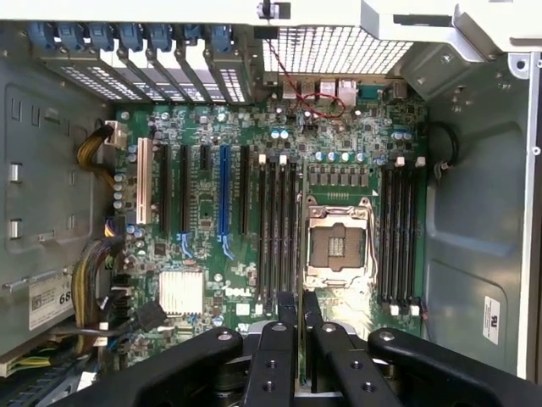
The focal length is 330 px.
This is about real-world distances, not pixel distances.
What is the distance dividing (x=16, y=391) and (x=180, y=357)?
28.3cm

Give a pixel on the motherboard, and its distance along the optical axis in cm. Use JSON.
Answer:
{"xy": [212, 170], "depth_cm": 34.3}

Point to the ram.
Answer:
[301,359]

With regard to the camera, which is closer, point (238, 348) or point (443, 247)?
point (238, 348)

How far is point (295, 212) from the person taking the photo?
0.34 metres

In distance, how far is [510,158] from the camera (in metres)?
0.22

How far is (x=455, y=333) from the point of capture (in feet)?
0.92

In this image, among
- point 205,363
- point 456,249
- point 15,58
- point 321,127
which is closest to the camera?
point 205,363

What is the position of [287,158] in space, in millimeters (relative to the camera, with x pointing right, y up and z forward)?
(17, 49, 333)

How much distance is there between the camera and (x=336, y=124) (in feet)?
1.11

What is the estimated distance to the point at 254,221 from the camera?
34.3cm

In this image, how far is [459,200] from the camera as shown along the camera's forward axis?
0.940 feet

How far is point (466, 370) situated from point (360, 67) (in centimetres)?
26.2

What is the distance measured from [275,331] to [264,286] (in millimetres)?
234

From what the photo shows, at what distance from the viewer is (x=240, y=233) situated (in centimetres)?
33.3

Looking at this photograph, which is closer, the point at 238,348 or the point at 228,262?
the point at 238,348

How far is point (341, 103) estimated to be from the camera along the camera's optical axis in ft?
1.02

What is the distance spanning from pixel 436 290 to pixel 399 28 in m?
0.23

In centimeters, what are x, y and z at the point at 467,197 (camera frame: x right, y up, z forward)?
(16.3, 0.8, 27.5)
